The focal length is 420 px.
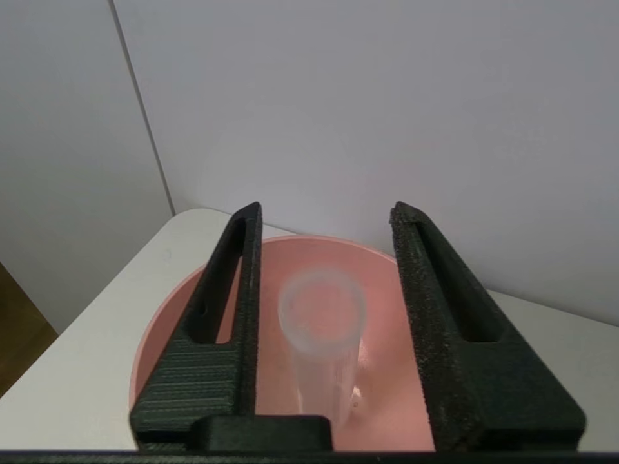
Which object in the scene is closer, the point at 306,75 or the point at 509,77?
the point at 509,77

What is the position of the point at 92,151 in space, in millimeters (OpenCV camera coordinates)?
(-195, -73, 364)

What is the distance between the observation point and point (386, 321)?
24.1 cm

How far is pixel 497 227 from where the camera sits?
10.73 inches

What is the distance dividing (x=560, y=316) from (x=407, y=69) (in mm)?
199

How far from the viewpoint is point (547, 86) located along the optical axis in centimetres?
20.5

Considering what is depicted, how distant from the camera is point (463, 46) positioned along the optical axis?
8.10 inches

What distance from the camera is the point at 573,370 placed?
0.863ft

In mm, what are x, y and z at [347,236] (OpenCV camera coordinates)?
(29, 3, 329)

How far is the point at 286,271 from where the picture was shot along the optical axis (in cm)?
25.0

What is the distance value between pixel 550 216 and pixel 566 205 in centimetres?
1.1

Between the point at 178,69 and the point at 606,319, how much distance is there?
1.098 ft

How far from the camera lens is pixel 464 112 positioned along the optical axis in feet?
0.748

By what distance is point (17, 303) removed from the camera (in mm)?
1271

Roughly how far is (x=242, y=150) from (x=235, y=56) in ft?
0.234

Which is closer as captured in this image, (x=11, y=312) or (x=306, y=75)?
(x=306, y=75)

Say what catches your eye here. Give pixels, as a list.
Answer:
- clear tube (324, 336)
- bowl (160, 328)

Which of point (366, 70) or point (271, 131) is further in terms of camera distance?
point (271, 131)
